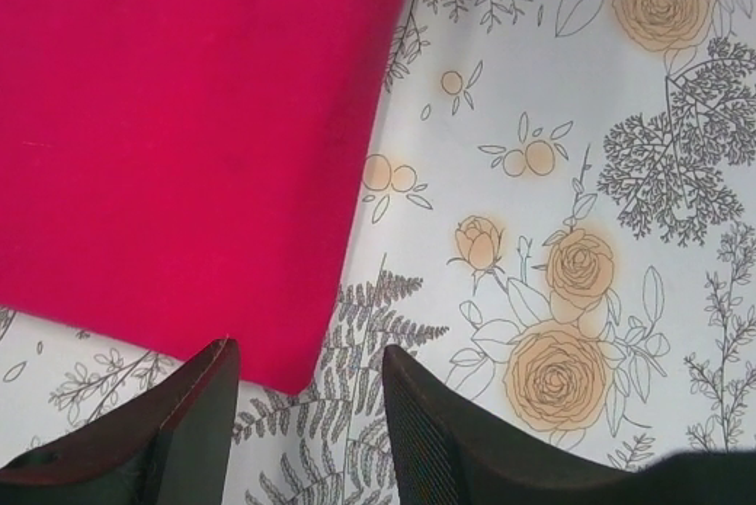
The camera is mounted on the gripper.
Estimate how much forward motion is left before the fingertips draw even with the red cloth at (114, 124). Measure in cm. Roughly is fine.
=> 8 centimeters in the pointing direction.
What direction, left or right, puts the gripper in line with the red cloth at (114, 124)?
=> The red cloth at (114, 124)? left.
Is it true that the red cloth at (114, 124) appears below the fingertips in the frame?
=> No.
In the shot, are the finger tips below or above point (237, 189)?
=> The finger tips appear below point (237, 189) in the shot.
